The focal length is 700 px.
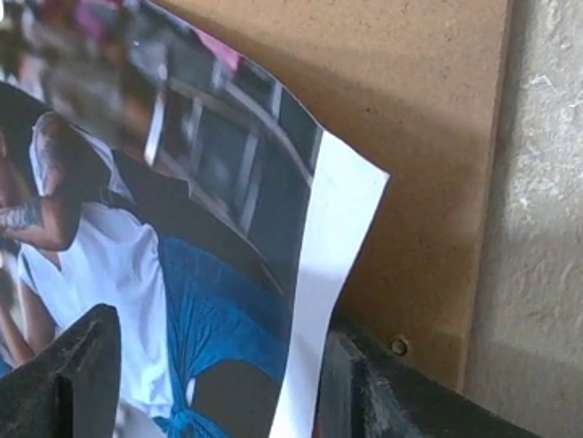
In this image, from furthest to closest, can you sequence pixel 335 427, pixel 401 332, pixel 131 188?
pixel 131 188 → pixel 401 332 → pixel 335 427

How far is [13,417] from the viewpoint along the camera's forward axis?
82 millimetres

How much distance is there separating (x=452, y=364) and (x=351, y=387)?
0.039 metres

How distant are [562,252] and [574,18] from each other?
1.50 inches

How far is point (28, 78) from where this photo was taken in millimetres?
215

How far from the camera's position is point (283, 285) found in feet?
0.523

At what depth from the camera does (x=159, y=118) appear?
0.584 feet

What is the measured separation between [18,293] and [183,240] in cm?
9.7

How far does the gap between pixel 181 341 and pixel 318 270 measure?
2.13 inches

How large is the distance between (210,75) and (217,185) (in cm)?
2.6

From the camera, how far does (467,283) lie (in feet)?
0.438

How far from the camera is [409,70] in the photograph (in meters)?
0.134

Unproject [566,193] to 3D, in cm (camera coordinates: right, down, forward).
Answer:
(4.5, -0.4, 12.2)

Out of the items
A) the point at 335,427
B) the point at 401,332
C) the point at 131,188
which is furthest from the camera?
the point at 131,188

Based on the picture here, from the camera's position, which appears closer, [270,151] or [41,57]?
[270,151]

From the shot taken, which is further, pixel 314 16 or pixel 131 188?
pixel 131 188

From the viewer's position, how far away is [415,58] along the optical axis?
0.133 metres

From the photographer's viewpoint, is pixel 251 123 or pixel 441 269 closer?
pixel 441 269

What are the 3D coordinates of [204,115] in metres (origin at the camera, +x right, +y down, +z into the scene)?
(-0.021, -0.025, 0.167)

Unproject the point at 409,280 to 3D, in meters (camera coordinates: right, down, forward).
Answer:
(0.023, 0.012, 0.142)

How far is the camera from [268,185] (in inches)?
6.20

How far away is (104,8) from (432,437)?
149 millimetres

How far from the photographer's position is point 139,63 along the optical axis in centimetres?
18.0
